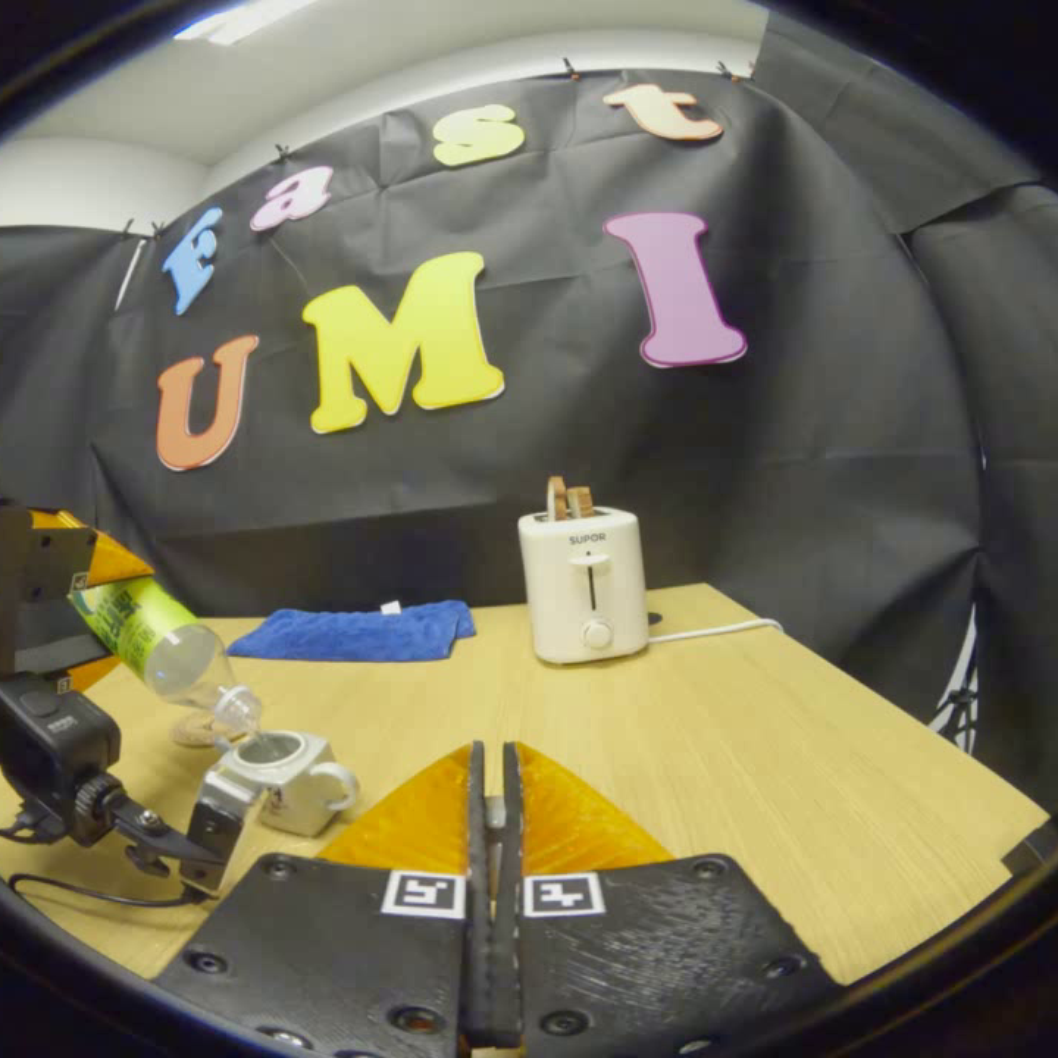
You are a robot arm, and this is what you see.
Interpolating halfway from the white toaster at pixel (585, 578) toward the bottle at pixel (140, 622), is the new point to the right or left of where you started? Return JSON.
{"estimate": "left"}
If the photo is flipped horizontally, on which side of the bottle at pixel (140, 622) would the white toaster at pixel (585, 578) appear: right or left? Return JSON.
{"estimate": "left"}
